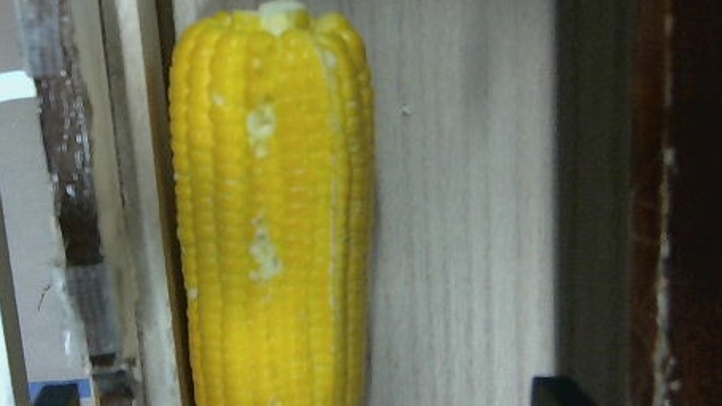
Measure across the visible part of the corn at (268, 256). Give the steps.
Actual size ≈ 5.1 cm
Opposite edges: (183, 258), (365, 255)
Size in pixels = √((365 - 183)² + (258 - 255)²) = 182 px
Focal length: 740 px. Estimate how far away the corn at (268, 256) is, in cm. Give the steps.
Depth = focal length × actual size / size in pixels = 740 × 5.1 / 182 = 20.7 cm
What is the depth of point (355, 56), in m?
0.196
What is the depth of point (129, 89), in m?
0.193
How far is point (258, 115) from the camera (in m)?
0.189
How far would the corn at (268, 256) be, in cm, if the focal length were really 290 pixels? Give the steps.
Depth = focal length × actual size / size in pixels = 290 × 5.1 / 182 = 8.1 cm
